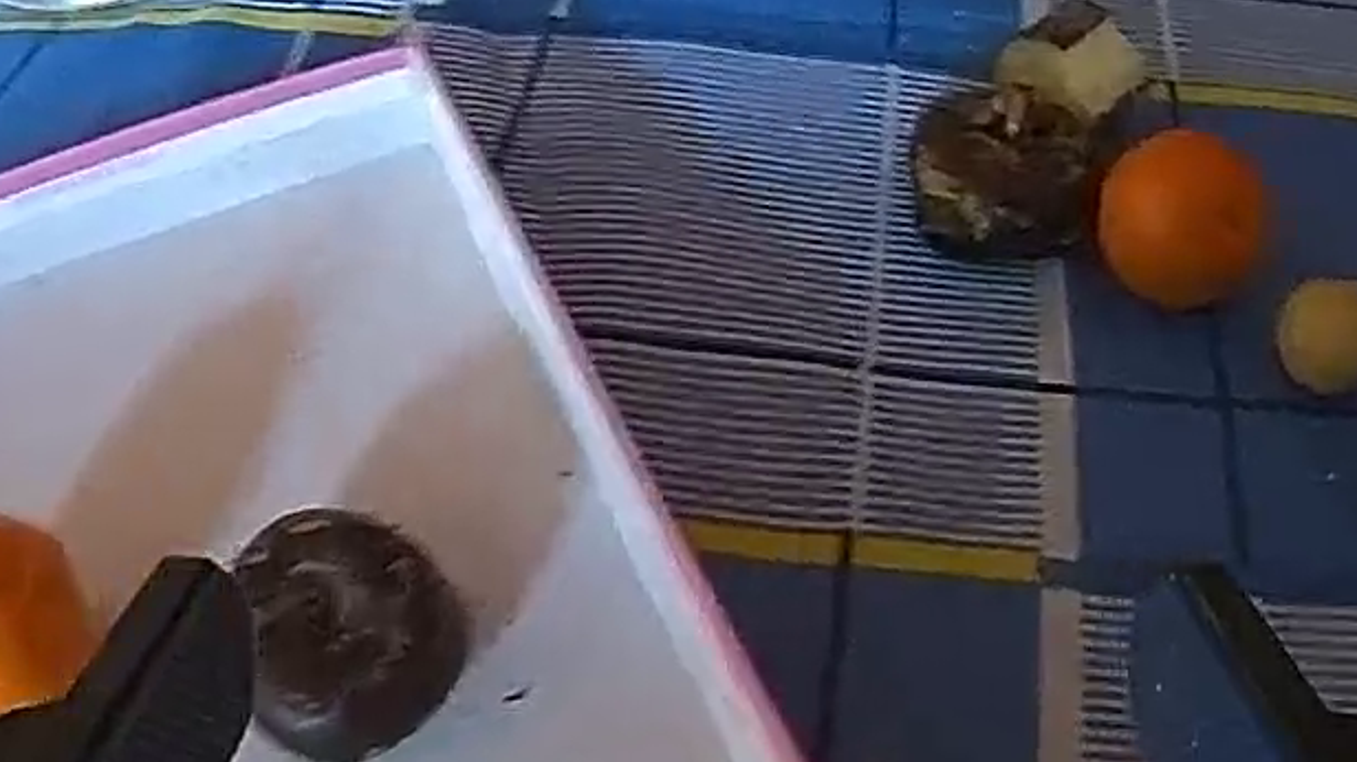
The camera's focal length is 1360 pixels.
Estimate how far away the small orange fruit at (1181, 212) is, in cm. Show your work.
Real span ≈ 4.0 cm
Opposite edges: (1181, 128), (1181, 309)
Span in pixels = 309 - 128 = 181 px
Distance = focal length * real span / span in pixels = 1360 * 4.0 / 181 = 30.1 cm
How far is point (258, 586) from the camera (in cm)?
21.8
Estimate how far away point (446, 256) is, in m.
0.308
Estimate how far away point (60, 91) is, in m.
0.376
